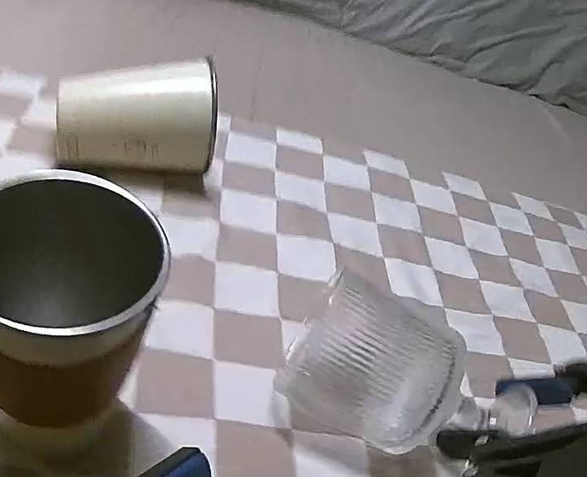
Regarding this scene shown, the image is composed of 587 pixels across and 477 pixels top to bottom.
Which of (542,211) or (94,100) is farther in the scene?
(542,211)

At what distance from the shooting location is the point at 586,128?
109.1 centimetres

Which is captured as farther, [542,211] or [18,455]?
[542,211]

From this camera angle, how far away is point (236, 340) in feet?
1.114

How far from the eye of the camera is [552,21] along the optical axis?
1109mm

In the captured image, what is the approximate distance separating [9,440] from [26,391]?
61mm

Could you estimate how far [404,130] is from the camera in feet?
2.658

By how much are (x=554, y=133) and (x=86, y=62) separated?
77.0 centimetres

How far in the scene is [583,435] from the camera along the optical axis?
22.7cm

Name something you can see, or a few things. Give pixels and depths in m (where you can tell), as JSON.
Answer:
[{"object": "checkered cloth", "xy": [403, 221], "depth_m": 0.482}, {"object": "brown sleeve", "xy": [51, 386], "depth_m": 0.209}, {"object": "clear ribbed stemmed glass", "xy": [373, 369]}, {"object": "cream cup", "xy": [137, 115], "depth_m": 0.388}]

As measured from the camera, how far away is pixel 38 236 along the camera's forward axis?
0.800ft

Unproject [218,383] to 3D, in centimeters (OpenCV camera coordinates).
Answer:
(-4.0, 7.4, 31.4)

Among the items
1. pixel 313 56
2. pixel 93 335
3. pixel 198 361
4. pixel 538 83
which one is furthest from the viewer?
pixel 538 83

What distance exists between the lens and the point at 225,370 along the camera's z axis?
322 millimetres

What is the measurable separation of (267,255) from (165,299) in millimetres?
82

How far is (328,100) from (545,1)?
62.2 cm

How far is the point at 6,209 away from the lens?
0.230 metres

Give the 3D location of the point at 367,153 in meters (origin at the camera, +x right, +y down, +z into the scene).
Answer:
(0.064, -0.077, 0.546)
